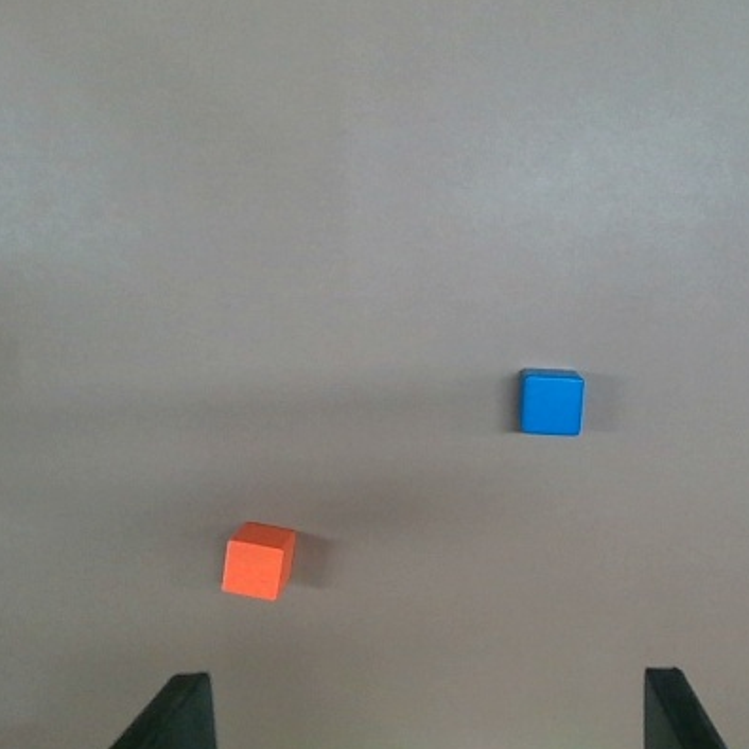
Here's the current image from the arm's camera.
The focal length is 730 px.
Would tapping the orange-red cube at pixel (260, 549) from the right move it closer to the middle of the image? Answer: No
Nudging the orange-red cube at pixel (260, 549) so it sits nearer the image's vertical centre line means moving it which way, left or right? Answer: Right
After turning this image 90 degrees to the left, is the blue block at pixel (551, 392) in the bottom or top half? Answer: Top
